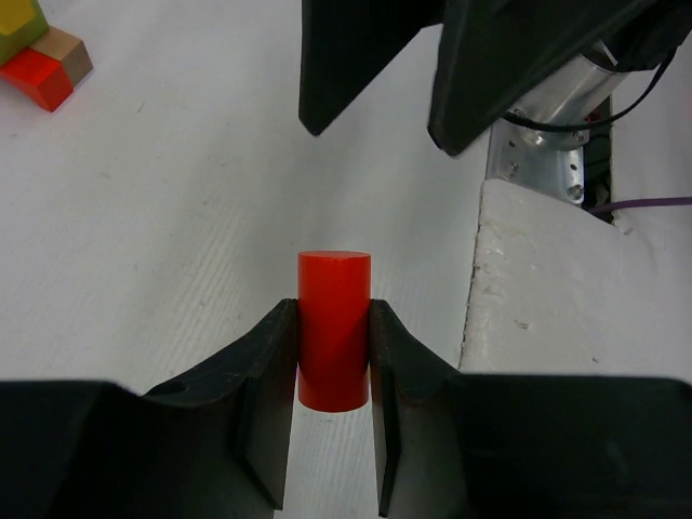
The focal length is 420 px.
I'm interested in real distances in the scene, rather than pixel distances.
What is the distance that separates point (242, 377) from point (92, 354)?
0.675 feet

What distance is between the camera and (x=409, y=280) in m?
0.30

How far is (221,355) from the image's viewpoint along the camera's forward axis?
0.10 meters

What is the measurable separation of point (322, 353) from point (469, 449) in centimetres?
11.2

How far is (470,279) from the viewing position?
316mm

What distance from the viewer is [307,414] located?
0.25 meters

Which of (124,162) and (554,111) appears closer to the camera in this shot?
(124,162)

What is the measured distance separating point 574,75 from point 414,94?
0.425ft

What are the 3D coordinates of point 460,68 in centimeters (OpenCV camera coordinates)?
(2.9, -5.2, 11.3)

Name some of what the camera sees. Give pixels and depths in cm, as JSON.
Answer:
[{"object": "short red wooden cylinder", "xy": [333, 324], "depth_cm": 13.7}]

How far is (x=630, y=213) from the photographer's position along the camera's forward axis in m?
0.39

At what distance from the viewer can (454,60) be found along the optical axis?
0.11 m

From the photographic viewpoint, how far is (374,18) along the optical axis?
0.20m

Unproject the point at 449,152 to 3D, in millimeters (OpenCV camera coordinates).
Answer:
(29, -33, 125)

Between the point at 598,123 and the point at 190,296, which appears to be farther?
the point at 598,123

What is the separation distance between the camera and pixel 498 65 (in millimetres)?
114

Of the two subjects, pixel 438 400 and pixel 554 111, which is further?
pixel 554 111

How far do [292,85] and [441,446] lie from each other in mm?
361
